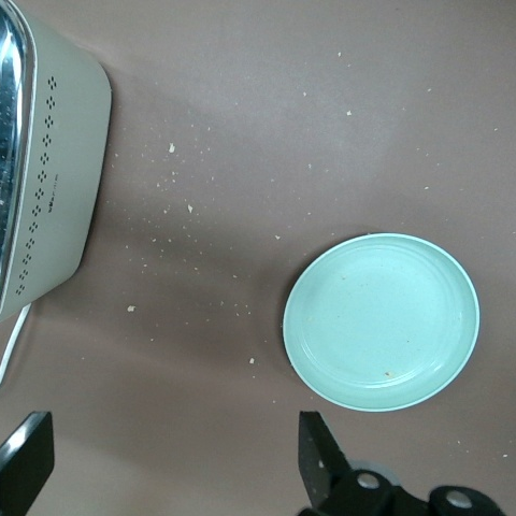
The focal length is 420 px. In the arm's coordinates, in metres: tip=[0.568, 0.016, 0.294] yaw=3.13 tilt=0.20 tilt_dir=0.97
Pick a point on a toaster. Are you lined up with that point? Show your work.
Toaster: at (8, 104)
Going straight down, the gripper lands at: (225, 250)
Error right in the picture ≈ -0.125 m
Error up in the picture ≈ 0.134 m
Picture right, in the arm's axes = (cos(yaw), sin(yaw)) = (cos(3.13), sin(3.13)) = (-1.000, 0.012)
Picture up, in the arm's axes = (-sin(yaw), cos(yaw)) = (-0.012, -1.000)
Move = error right × picture right + error up × picture up = -0.125 × (-1.000, 0.012) + 0.134 × (-0.012, -1.000) = (0.123, -0.136) m
New position = tip + move = (0.568, 0.016) + (0.123, -0.136) = (0.691, -0.120) m
Length of the move = √(0.123² + (-0.136)²) = 0.183 m
Lined up (within 0.02 m)? 0.183 ≥ 0.02, so no
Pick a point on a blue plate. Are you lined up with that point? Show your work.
Blue plate: at (383, 314)
Going straight down, the gripper lands at: (225, 250)
Error right in the picture ≈ 0.171 m
Error up in the picture ≈ -0.069 m
Picture right, in the arm's axes = (cos(yaw), sin(yaw)) = (cos(3.13), sin(3.13)) = (-1.000, 0.012)
Picture up, in the arm's axes = (-sin(yaw), cos(yaw)) = (-0.012, -1.000)
Move = error right × picture right + error up × picture up = 0.171 × (-1.000, 0.012) + (-0.069) × (-0.012, -1.000) = (-0.170, 0.071) m
New position = tip + move = (0.568, 0.016) + (-0.170, 0.071) = (0.398, 0.087) m
Length of the move = √((-0.170)² + 0.071²) = 0.184 m
Lined up (within 0.02 m)? 0.184 ≥ 0.02, so no
